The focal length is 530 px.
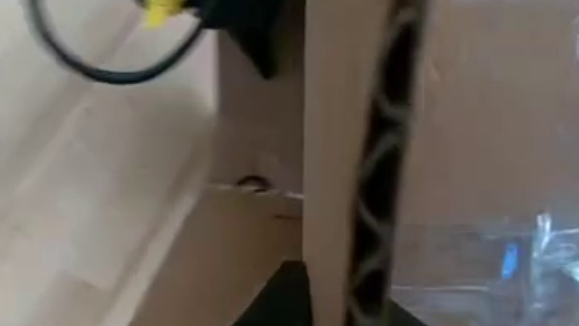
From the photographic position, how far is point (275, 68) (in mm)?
436

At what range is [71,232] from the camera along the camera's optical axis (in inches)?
15.11

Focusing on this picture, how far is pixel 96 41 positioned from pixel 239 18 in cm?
18.0

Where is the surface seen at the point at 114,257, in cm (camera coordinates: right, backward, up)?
(-13.2, -39.0, -7.1)

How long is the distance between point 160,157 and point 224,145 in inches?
2.26

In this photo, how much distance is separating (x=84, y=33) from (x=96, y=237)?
0.571ft

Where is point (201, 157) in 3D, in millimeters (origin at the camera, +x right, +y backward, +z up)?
(-75, -449, 5)

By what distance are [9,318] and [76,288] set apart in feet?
0.15

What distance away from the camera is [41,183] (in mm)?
387

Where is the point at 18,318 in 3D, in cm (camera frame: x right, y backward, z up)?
(-18.5, -35.0, -10.6)

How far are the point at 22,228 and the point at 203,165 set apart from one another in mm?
148

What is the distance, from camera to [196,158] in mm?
447

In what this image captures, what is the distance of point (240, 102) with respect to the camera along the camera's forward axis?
1.521 ft

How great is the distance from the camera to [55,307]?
36.2 centimetres

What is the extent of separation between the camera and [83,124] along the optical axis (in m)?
0.42

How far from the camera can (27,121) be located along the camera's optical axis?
0.40 metres

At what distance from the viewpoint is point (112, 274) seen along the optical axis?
0.39 metres

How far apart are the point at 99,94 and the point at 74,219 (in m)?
0.11
